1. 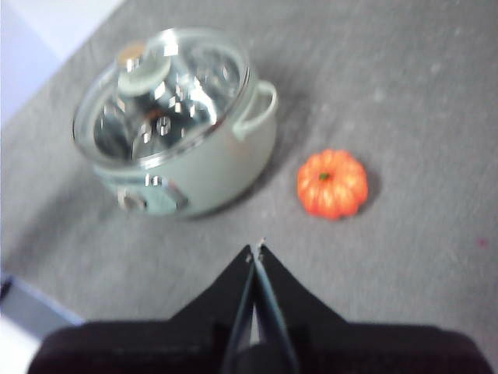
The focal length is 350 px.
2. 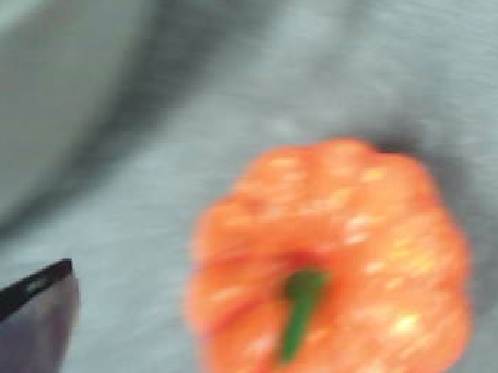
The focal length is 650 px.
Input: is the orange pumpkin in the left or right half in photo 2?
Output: Right.
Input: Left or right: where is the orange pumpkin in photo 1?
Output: Right.
